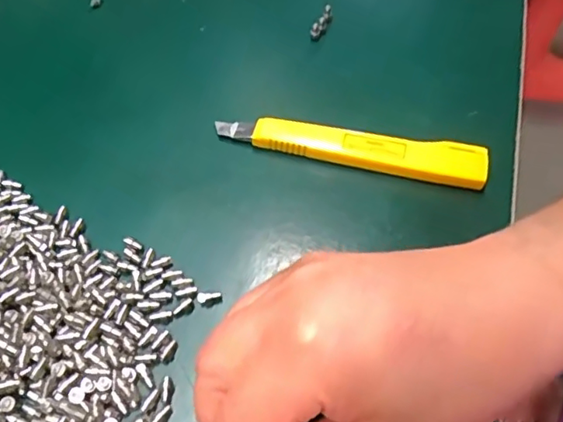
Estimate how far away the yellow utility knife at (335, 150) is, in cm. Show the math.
Edges: (215, 125), (489, 169)
Physical size across the line of sight ≈ 14.0 cm
Apparent size = √((489 - 215)² + (169 - 125)²) = 278 px
Focal length ≈ 560 px
Depth = focal length · physical size / apparent size = 560 · 14.0 / 278 = 28.2 cm
